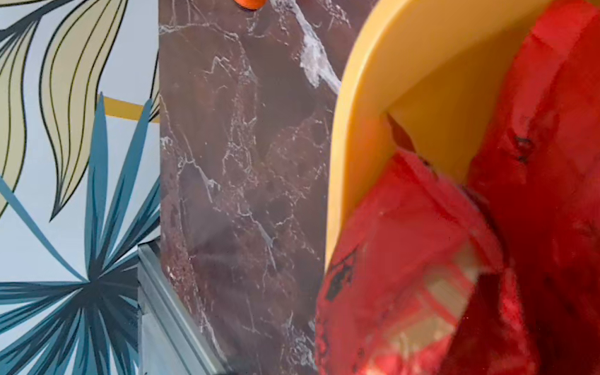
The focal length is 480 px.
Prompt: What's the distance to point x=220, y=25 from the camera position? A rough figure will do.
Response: 31 cm, roughly.

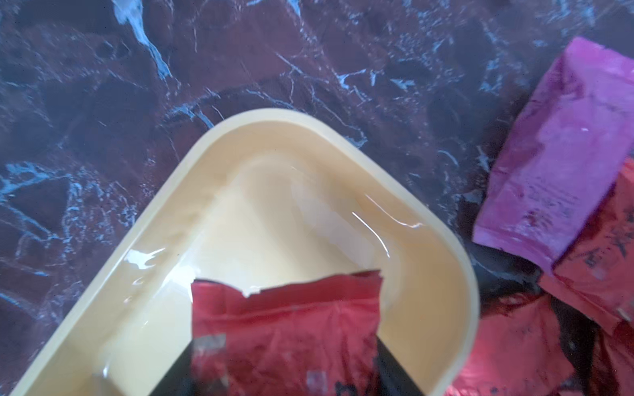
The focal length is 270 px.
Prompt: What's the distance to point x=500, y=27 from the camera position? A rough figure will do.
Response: 21 cm, roughly.

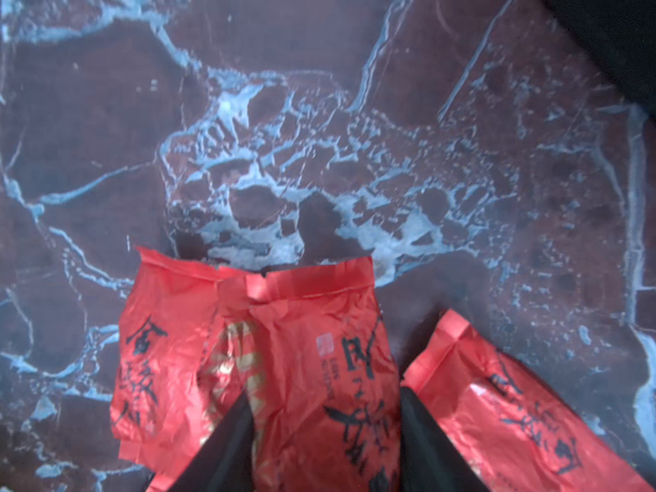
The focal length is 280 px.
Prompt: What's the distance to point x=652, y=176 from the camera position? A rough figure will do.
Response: 14 cm, roughly.

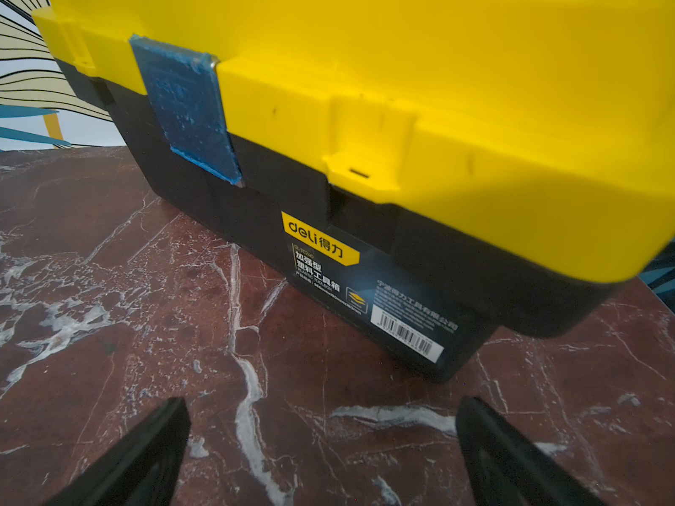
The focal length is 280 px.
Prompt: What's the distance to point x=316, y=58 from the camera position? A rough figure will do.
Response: 9 cm, roughly.

